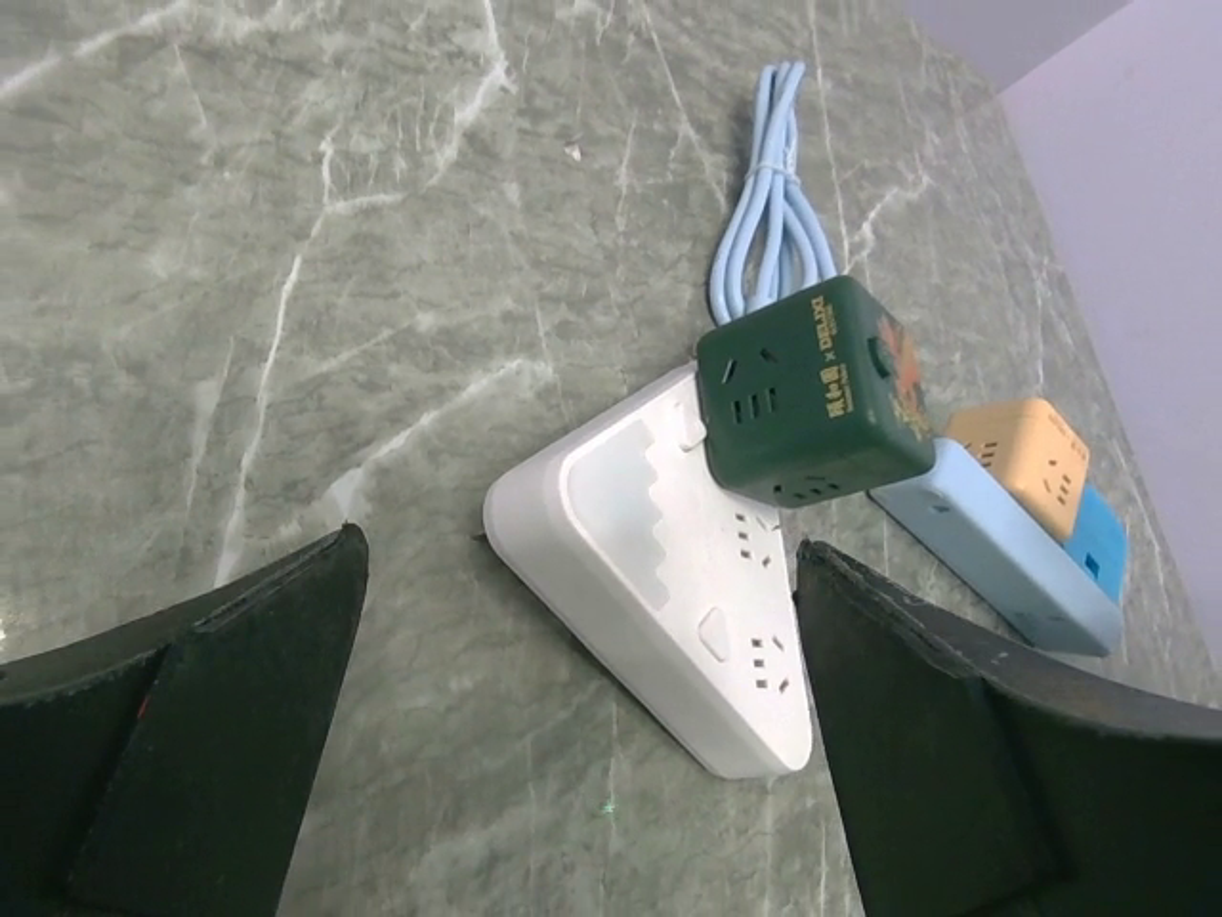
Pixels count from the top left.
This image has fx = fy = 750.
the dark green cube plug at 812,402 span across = 73 millimeters.
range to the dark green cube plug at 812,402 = 221 millimeters.
